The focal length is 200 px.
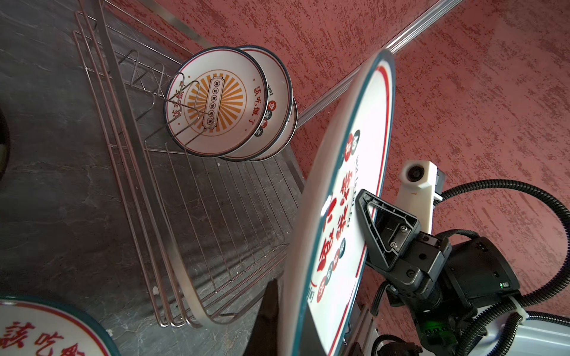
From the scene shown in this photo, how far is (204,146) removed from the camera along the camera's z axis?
0.32 meters

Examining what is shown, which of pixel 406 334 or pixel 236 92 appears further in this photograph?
pixel 406 334

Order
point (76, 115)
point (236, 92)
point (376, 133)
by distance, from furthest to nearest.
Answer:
point (236, 92)
point (76, 115)
point (376, 133)

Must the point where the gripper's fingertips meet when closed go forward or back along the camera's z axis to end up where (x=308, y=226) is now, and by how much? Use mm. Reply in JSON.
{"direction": "back", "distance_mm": 30}

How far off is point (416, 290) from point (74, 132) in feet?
1.34

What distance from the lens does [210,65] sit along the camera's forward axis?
1.136 ft

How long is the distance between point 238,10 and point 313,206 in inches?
22.52

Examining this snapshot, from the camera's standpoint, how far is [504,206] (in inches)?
22.10

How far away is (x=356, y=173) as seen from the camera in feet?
0.55

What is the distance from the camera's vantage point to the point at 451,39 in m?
0.68

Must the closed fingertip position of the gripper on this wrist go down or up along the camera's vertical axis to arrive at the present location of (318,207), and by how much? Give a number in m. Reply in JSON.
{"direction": "up", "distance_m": 0.042}

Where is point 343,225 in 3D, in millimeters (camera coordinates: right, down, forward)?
(53, 40, 174)

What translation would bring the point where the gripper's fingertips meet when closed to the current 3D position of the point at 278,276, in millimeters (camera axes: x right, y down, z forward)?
(-7, 139, 311)

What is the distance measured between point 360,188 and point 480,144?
0.68 metres

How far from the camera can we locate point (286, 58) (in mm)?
640

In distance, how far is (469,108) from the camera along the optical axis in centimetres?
63.0

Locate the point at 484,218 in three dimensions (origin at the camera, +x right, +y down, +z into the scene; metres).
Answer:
(0.588, 0.113, 0.580)

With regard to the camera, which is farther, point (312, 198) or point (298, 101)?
point (298, 101)

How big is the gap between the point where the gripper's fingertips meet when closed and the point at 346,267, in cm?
12.2

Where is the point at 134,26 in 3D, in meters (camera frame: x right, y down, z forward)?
(-0.319, -0.304, 0.431)

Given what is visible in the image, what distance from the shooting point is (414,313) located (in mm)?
267

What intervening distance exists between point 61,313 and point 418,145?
33.65 inches

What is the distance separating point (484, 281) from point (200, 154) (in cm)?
39.3

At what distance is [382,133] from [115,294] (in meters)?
0.29

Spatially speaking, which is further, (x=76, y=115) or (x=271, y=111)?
(x=271, y=111)

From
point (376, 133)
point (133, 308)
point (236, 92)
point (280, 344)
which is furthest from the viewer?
point (236, 92)

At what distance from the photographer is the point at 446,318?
0.813ft
